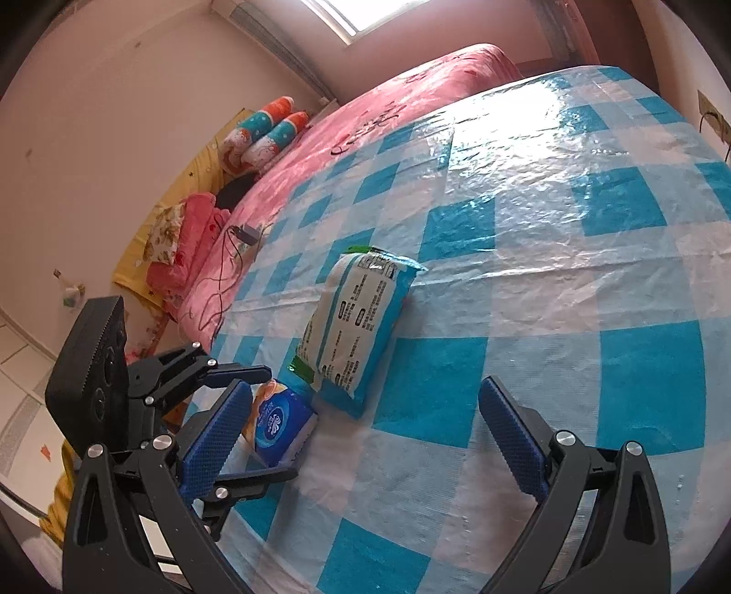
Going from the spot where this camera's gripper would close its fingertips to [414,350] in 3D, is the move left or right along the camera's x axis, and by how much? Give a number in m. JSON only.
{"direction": "right", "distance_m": 0.026}

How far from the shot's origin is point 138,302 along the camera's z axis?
1670 mm

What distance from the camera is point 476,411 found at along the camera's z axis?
12.0 cm

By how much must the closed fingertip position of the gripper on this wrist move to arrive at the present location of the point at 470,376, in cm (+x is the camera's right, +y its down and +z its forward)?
(5.0, 0.0, 0.3)

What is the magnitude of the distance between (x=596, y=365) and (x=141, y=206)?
256.9cm

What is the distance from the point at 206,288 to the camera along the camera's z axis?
1094 millimetres

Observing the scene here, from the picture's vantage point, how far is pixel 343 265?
177mm

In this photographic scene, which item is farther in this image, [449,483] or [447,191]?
[447,191]

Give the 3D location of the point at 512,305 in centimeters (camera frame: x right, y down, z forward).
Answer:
(7.7, 0.2, 13.6)

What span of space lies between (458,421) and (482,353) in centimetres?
3.7

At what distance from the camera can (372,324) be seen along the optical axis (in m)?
0.16

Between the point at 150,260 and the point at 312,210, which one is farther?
the point at 150,260

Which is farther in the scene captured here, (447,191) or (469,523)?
(447,191)

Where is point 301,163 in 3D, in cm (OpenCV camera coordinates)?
(-30.1, -62.7, 113.3)

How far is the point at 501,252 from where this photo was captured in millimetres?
157

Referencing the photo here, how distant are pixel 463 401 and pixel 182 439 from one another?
121 mm

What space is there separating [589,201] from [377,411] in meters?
0.19

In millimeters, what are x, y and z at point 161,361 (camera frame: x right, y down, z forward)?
(-160, 45, 171)

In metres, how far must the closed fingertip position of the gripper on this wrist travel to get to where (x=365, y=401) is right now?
0.04

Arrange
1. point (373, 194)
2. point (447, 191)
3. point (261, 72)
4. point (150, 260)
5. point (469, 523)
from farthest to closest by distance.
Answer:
point (261, 72)
point (150, 260)
point (373, 194)
point (447, 191)
point (469, 523)

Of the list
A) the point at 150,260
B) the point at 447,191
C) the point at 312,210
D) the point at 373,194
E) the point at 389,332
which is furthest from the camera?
the point at 150,260

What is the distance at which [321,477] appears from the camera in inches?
5.94

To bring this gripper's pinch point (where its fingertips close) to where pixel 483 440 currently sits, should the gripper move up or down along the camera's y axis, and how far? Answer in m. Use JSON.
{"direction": "down", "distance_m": 0.026}

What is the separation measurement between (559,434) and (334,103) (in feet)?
10.06

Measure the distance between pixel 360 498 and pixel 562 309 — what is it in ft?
0.48

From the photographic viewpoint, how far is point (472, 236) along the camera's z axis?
0.588 ft

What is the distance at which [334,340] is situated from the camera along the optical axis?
0.554 feet
